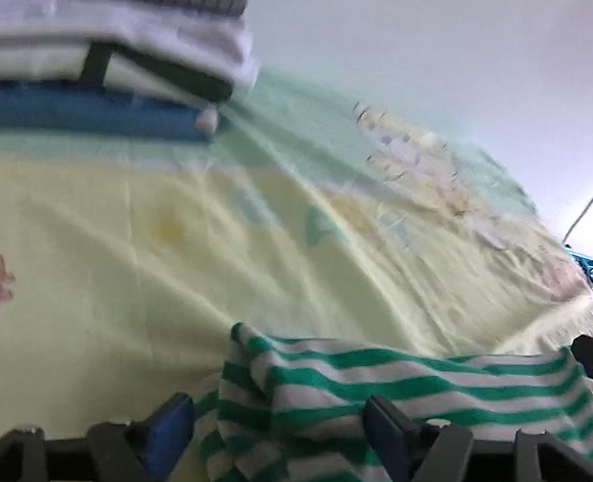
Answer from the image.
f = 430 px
* **lens-to-yellow-green cartoon bedsheet near (88, 237) distance (centimeters):** 24.6
* **the spot at pixel (526, 470) camera depth (centimeters):** 7.1
* **measured distance the yellow-green cartoon bedsheet near (88, 237) to the spot at pixel (255, 32) (centimeters):** 35.4
